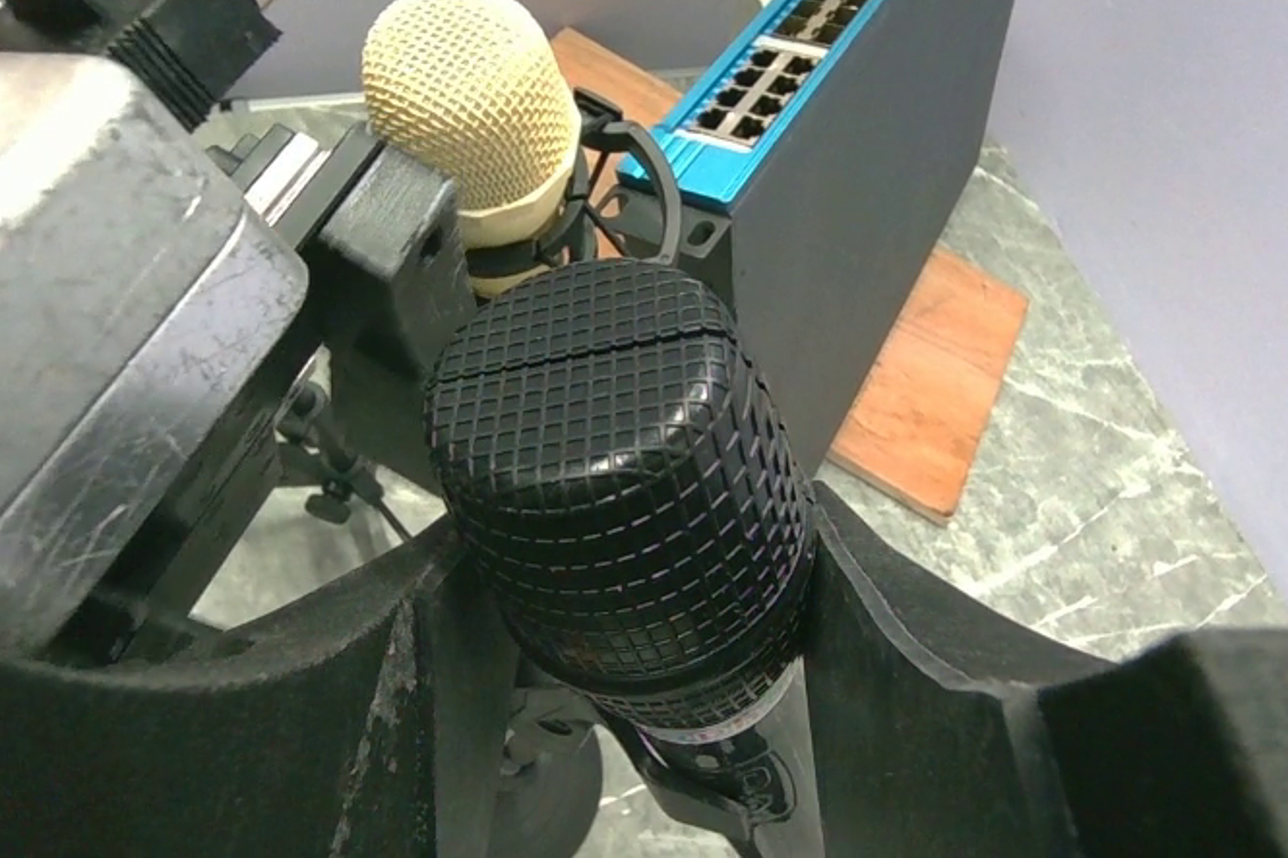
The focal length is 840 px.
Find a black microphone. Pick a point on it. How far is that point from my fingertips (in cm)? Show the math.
Where the fingertips would meet: at (660, 495), depth ≈ 14.9 cm
Black microphone: at (628, 500), depth ≈ 8.7 cm
Forward = object depth − fingertip depth = 8.7 − 14.9 = -6.2 cm
Right of the fingertips ≈ -0.1 cm
Down from the fingertips ≈ -0.7 cm
Straight-line distance = √(forward² + right² + down²) = √((-6.2)² + (-0.1)² + (-0.7)²) = 6.2 cm
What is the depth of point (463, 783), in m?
0.104
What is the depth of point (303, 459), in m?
0.416
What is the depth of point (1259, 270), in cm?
59.2
